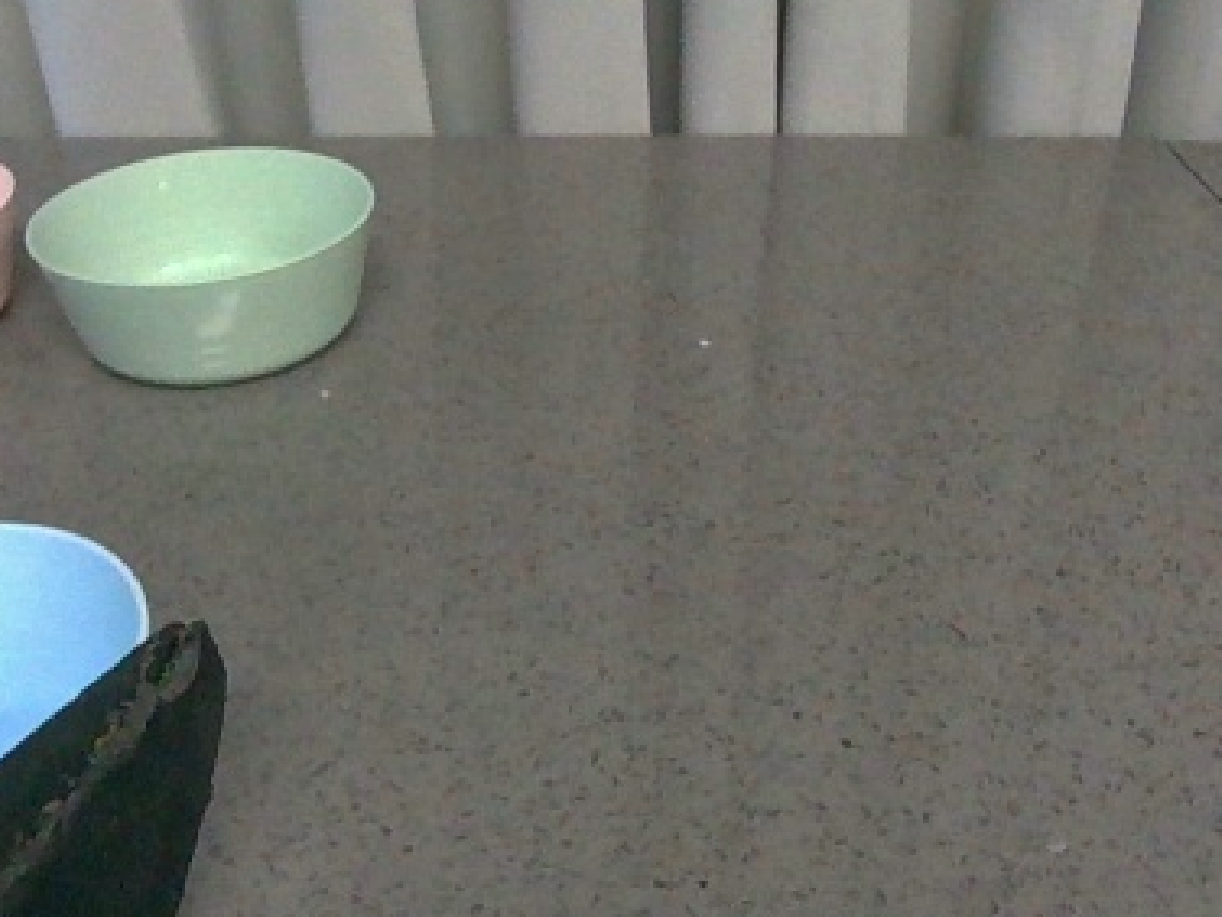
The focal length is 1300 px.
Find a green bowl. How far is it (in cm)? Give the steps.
Position in the image: (157, 300)
Opposite edges: (50, 281), (364, 252)
Apparent size = sqrt((364 - 50)^2 + (281 - 252)^2) = 315 px
Actual size ≈ 10.2 cm
Distance from the camera = focal length * actual size / apparent size = 1300 * 10.2 / 315 = 42.1 cm
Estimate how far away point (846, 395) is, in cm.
43.4
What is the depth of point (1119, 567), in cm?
35.5
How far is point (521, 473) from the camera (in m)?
0.397
